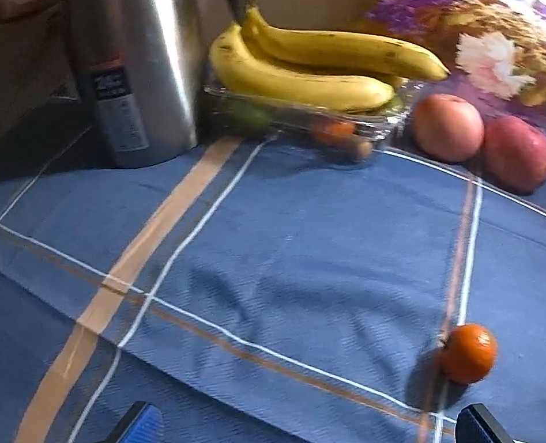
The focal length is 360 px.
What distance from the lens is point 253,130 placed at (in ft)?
1.107

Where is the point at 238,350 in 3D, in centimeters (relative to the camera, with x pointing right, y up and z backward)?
(-2.2, -7.6, -20.0)

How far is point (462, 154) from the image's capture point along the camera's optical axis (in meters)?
0.302

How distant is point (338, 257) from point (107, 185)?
0.224 m

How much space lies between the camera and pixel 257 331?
209mm

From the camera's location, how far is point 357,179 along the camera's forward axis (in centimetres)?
29.8

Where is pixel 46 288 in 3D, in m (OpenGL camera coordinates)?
(-0.182, -0.043, -0.238)

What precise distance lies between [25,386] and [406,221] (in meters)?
0.314

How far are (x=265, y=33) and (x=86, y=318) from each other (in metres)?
0.292

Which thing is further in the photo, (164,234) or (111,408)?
(164,234)

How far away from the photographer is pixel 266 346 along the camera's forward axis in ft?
0.661

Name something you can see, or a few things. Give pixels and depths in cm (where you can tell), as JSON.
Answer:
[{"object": "clear tray", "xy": [288, 118]}, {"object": "orange", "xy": [468, 353], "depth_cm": 16.3}, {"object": "steel kettle", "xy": [132, 38], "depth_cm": 24.4}]

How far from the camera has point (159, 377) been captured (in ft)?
0.622

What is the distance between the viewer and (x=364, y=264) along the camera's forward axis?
23.9 cm

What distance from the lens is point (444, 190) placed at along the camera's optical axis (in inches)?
11.34

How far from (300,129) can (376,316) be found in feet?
0.600

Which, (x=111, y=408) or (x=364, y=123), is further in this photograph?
(x=364, y=123)

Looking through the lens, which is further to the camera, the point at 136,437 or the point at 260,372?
the point at 260,372
